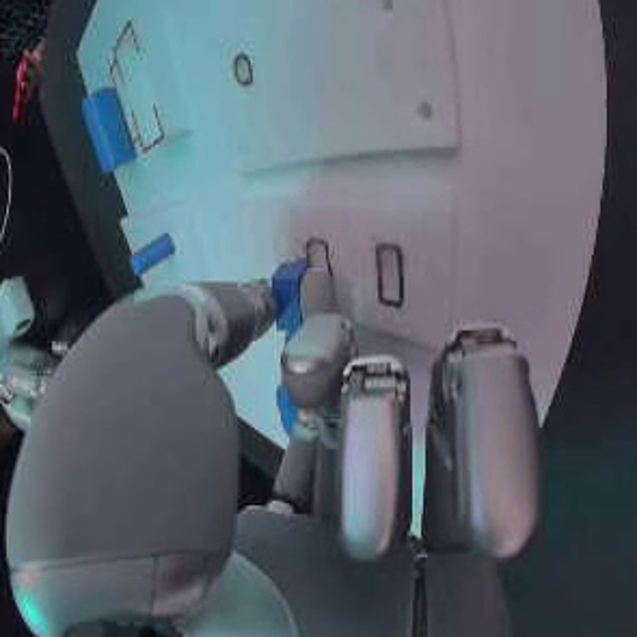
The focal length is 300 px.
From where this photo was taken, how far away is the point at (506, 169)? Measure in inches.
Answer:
3.5 inches
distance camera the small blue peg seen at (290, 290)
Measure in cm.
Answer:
13.7 centimetres
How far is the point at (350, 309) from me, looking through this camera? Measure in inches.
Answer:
5.9 inches
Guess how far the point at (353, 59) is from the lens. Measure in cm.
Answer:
9.3 centimetres
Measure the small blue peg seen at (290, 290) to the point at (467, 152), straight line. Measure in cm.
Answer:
8.8 centimetres
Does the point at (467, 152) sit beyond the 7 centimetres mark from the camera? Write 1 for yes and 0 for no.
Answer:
1
